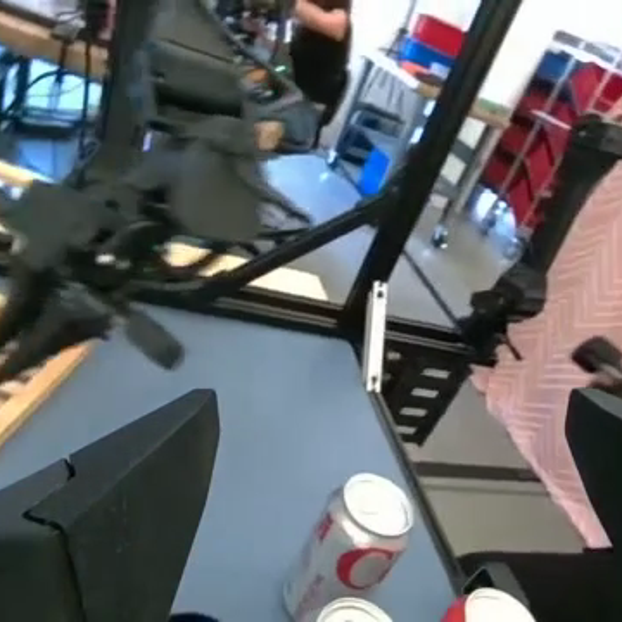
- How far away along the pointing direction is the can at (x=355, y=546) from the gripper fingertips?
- 17.4 cm from the fingertips.
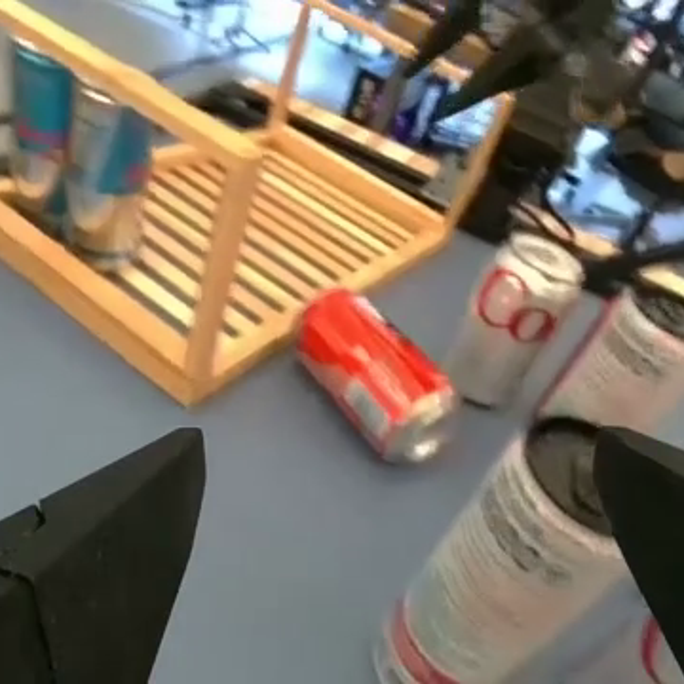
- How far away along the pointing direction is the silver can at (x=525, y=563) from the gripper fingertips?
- 7.2 cm from the fingertips.
